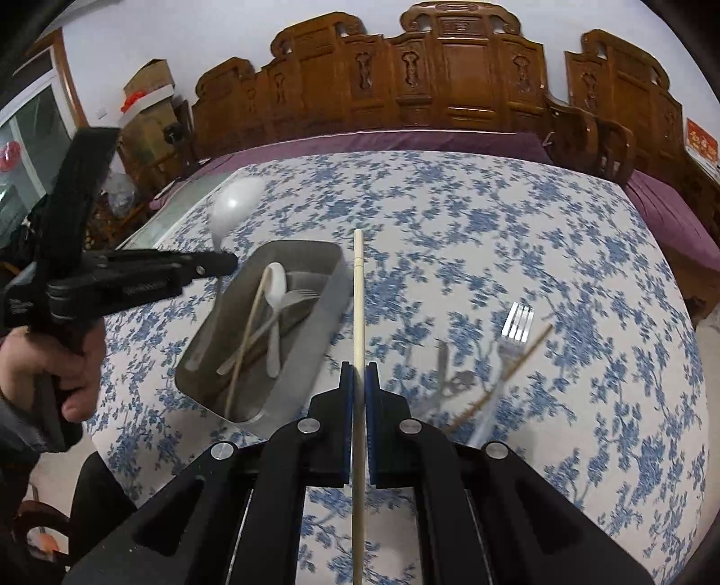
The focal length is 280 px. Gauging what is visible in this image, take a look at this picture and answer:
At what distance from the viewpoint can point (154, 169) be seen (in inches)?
51.08

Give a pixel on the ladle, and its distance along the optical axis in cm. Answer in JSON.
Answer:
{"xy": [236, 202], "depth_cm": 18.6}

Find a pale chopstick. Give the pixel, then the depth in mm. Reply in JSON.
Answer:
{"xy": [358, 288], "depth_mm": 145}

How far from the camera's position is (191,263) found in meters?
0.156

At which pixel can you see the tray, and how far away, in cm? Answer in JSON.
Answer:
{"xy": [310, 347], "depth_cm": 24.2}

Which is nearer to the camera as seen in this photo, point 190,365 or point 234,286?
point 190,365

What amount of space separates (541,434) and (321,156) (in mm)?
730

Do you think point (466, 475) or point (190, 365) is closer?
point (466, 475)

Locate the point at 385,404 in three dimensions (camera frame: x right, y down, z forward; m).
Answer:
(0.009, 0.035, 0.092)

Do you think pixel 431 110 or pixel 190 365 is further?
pixel 431 110

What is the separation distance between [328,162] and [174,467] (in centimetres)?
66.9

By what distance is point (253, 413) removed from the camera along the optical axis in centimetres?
24.4

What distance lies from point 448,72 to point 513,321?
1166 millimetres

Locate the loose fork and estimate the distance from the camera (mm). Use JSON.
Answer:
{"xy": [518, 323], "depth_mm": 249}

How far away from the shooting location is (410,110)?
0.998 metres

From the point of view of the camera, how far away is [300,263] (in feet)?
1.127

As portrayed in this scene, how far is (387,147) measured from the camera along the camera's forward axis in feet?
2.962

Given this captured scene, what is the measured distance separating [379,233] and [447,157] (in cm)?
30.4

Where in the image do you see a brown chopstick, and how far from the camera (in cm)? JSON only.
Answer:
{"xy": [518, 365], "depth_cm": 22.3}

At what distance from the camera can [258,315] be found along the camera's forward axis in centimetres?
30.7

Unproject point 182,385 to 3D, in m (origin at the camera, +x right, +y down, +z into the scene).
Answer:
(-0.172, 0.080, 0.223)

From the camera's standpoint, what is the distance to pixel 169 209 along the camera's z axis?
2.368ft
